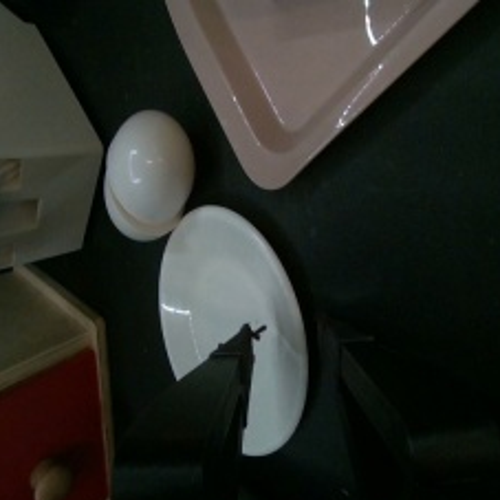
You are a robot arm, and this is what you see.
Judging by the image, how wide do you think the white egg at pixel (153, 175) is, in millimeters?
39 millimeters
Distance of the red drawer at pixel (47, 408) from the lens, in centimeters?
23 centimeters
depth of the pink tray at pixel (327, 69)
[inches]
5 inches
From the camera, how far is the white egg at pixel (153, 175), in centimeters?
15 centimeters
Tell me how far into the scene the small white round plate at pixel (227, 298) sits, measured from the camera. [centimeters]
17 centimeters
